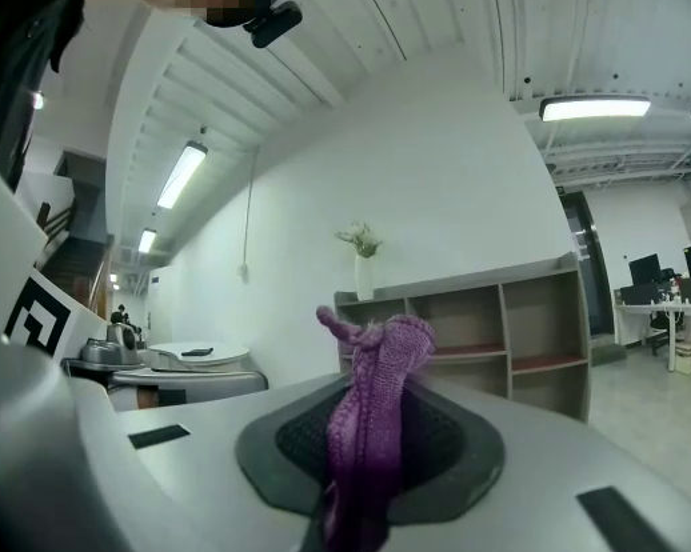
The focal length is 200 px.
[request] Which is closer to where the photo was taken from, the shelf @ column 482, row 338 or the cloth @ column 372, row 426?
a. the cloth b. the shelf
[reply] a.
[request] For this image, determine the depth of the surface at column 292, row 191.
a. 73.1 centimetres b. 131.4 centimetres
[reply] b.
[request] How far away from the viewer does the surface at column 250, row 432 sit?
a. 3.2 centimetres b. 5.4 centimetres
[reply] b.
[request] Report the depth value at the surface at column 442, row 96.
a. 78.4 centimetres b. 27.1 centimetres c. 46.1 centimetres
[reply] a.
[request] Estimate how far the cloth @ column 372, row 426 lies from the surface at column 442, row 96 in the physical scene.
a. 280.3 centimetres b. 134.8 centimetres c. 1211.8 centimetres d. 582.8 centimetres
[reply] b.
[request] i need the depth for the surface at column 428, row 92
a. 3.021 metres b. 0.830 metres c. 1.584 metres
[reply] b.
